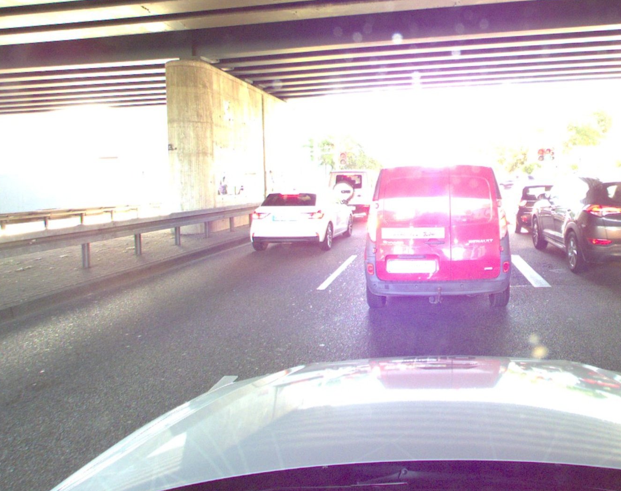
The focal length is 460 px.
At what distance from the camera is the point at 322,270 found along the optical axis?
8.28 meters

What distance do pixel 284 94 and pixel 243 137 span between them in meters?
4.55

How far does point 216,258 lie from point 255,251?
968mm

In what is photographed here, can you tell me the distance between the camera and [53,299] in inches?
278

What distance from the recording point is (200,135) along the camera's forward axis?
1351 centimetres

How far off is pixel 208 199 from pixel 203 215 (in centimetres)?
199

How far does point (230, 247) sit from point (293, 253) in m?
1.91

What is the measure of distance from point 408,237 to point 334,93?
15.8 metres

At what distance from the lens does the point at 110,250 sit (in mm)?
11274

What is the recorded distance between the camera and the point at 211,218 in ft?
39.5

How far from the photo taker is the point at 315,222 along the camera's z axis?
1029 cm

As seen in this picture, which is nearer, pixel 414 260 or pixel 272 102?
pixel 414 260

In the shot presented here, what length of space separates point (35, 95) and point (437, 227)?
21.6m

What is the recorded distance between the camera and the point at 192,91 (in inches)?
523

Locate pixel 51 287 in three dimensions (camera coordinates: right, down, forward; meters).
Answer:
(-3.31, 0.49, 7.43)

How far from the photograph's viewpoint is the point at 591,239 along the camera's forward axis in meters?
6.18

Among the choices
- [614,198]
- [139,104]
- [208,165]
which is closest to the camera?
[614,198]

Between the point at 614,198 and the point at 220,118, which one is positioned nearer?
the point at 614,198

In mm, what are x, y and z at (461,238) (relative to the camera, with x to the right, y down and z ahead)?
(1704, -59, 4963)

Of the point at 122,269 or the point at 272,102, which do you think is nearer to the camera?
the point at 122,269

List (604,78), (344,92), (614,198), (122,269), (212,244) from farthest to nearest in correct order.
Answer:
(344,92) → (604,78) → (212,244) → (122,269) → (614,198)

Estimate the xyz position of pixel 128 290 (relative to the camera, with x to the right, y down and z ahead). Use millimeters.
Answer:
(-2532, 586, 7831)

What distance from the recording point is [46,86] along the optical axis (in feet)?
61.7
